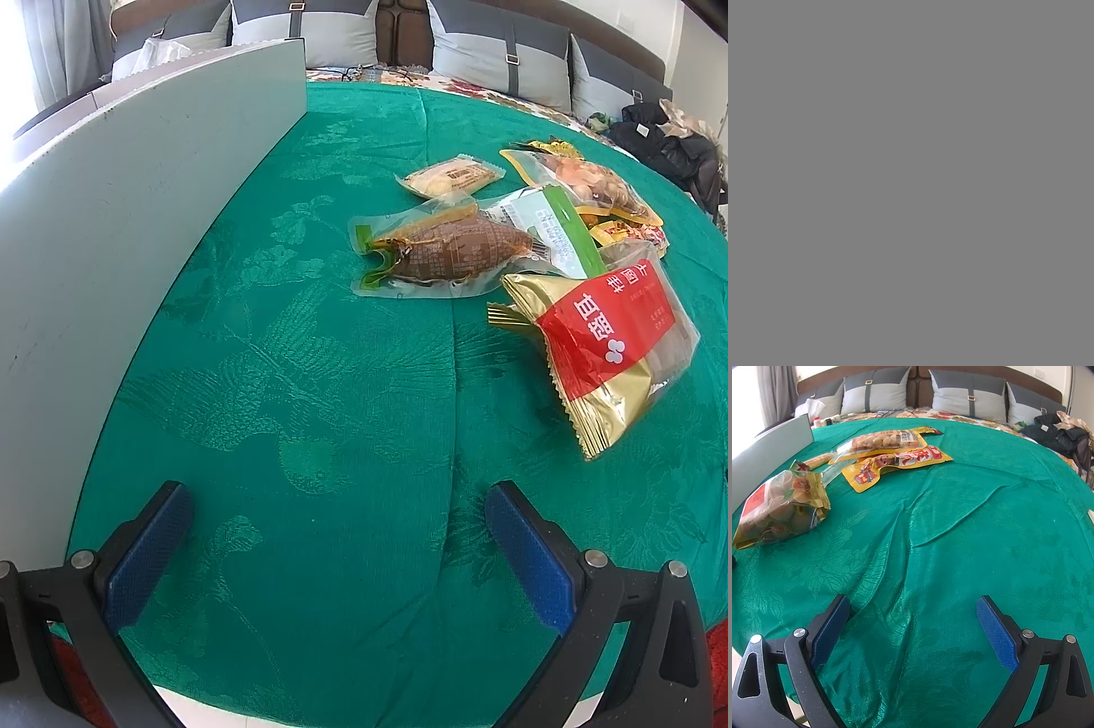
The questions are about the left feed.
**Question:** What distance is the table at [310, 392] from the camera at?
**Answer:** 128 mm from the camera.

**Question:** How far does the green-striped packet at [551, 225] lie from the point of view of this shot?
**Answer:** Around 147 mm.

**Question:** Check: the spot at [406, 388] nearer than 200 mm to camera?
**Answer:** yes

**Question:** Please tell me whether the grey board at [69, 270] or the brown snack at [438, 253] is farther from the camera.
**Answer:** Probably the brown snack.

